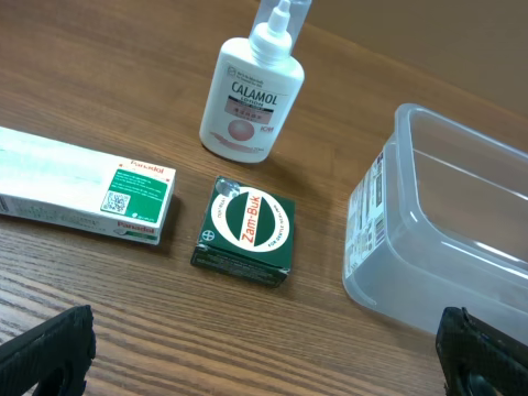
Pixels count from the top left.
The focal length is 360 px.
For the small green Zam-Buk box at pixel <243, 243>, the stationary target, which direction must the white-and-green carton at pixel <29, 176> be moved horizontally in the image?
Answer:
Right
camera frame: the location of the container at pixel <483, 232> relative to the Calamol bottle at pixel <259, 75>, as left/right, up/down, forward/back distances? I need it in centimetres.
Answer:
Right 20.9 centimeters, down 11.6 centimeters and forward 9.1 centimeters
Does the small green Zam-Buk box at pixel <243, 243> measure under 10 centimeters across? Write 1 for yes and 0 for no.
Answer:
1
